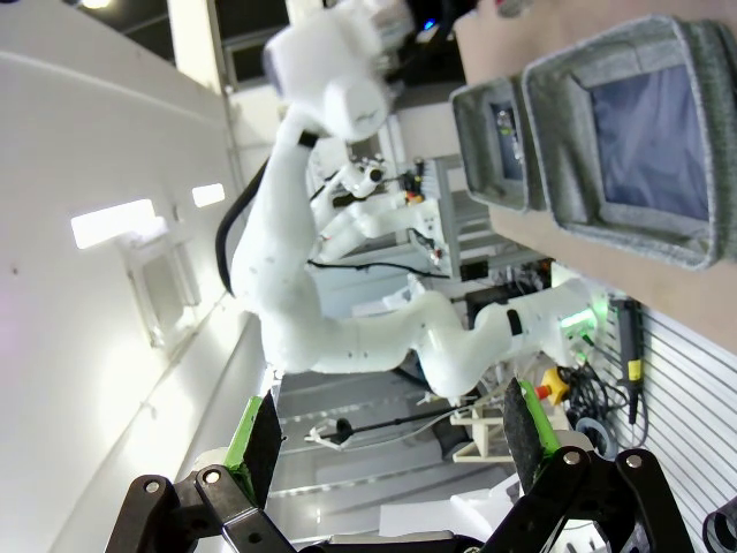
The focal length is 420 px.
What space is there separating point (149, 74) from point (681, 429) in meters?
3.95

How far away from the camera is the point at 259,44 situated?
529.4 cm

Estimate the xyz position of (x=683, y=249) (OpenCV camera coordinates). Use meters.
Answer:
(0.295, -0.035, 0.314)

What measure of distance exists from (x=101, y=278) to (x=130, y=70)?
1.74 m

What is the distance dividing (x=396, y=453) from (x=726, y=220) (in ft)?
14.39

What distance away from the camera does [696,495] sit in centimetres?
51.0

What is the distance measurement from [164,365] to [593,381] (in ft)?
8.27

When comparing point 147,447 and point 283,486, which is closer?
point 147,447

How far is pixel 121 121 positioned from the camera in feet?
8.05

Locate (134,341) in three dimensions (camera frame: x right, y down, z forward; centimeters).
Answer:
(-139.3, 32.6, 224.7)

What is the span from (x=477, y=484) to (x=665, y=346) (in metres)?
3.70

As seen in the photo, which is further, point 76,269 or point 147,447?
point 147,447

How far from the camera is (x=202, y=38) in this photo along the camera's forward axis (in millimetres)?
4679

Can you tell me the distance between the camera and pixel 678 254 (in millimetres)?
312

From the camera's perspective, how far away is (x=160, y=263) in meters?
2.81

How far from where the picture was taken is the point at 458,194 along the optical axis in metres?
2.34

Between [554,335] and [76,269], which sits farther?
[76,269]

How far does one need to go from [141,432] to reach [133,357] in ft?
1.45

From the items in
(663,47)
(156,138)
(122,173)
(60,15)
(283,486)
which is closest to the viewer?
(663,47)

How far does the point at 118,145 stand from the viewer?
2389 millimetres

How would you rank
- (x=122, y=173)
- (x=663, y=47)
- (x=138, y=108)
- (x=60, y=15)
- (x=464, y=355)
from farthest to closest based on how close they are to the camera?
(x=138, y=108) → (x=122, y=173) → (x=60, y=15) → (x=464, y=355) → (x=663, y=47)

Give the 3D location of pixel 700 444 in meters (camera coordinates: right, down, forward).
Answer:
(0.557, 0.262, 0.508)

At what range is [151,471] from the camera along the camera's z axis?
79.72 inches
